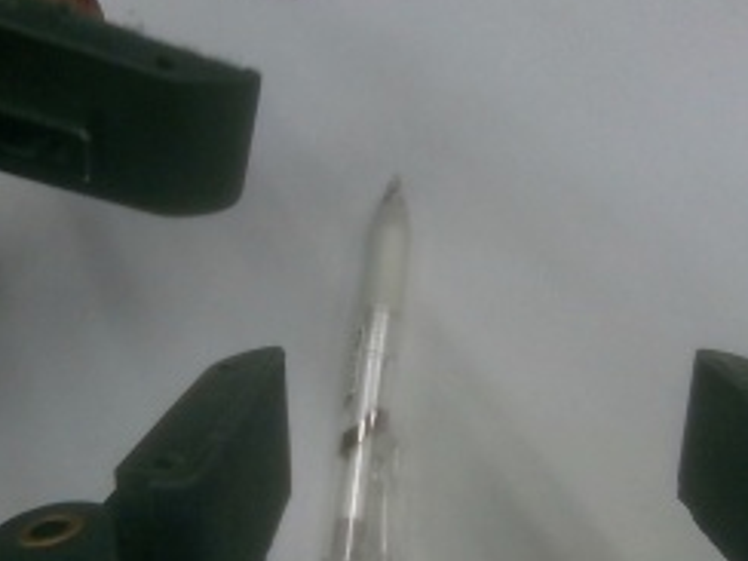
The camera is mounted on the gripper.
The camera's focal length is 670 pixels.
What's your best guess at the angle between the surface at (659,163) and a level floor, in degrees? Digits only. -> 0
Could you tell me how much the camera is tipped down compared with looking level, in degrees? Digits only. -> 52
